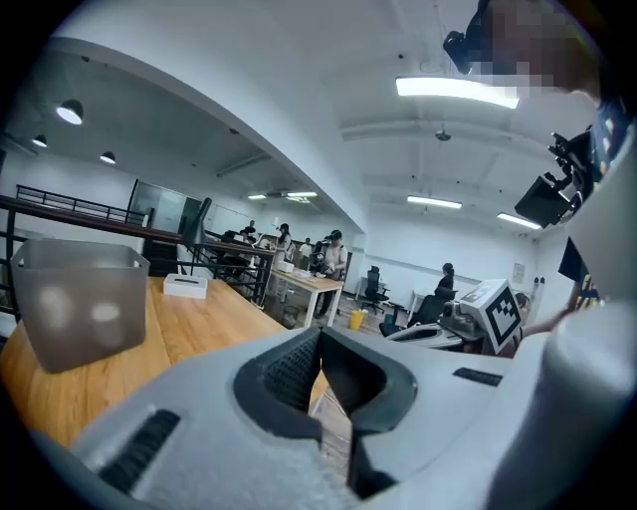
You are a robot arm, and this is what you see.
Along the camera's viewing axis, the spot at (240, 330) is 0.5 metres out.
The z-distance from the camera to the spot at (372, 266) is 4.0 metres.
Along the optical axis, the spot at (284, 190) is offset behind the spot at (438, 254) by 1.8 metres.
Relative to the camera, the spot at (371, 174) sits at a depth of 3.5 metres.
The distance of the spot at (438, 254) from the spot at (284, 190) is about 5.7 metres.
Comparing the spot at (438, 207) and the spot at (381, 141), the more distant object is the spot at (438, 207).
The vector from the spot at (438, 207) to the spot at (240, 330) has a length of 5.4 metres.
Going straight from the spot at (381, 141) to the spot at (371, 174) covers 1.2 metres.
